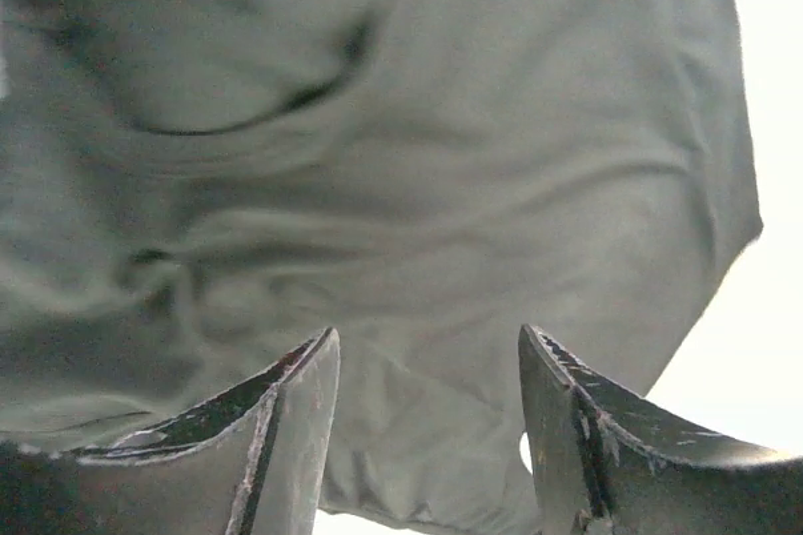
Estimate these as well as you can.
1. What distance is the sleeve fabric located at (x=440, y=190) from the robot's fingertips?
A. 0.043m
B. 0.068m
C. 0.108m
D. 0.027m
C. 0.108m
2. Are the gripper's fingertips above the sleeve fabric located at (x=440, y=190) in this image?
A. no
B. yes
A. no
